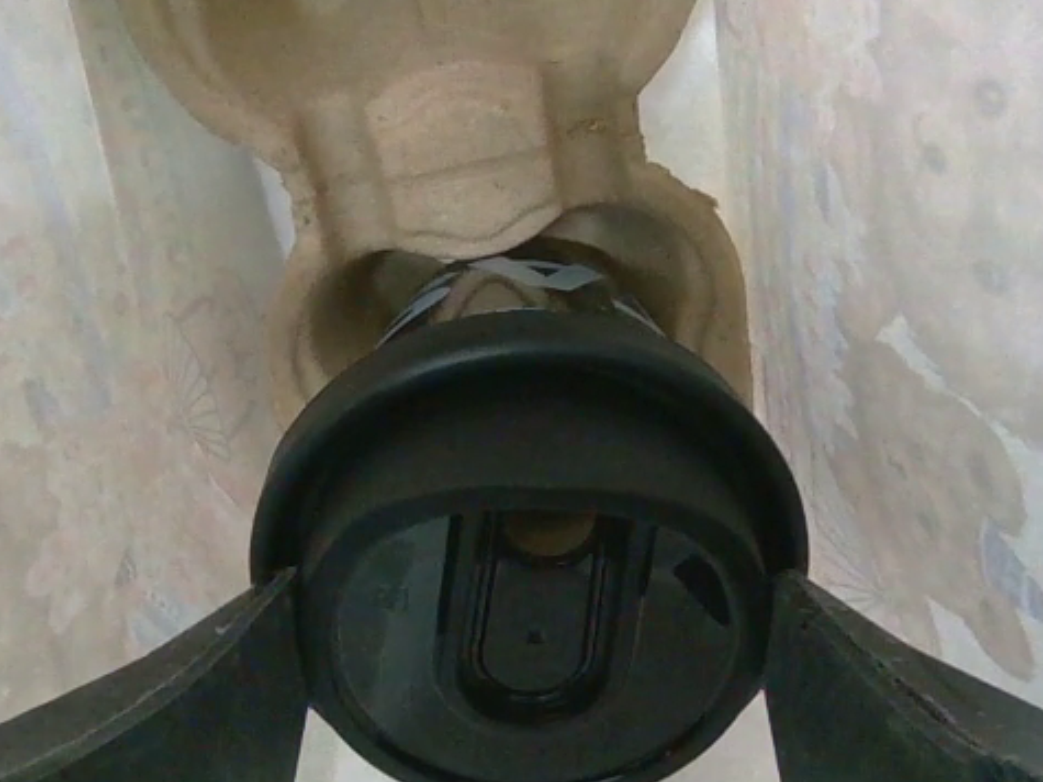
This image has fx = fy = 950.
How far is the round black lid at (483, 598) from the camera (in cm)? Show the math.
True size ≈ 7.6 cm
Edges: (339, 731), (718, 383)
Size in the image = sqrt((718 - 339)^2 + (731 - 383)^2) = 515 px
Depth = focal length * true size / size in the image = 950 * 7.6 / 515 = 14.0 cm
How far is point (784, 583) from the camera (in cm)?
13.6
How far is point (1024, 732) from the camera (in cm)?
8.4
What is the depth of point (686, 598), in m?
0.140
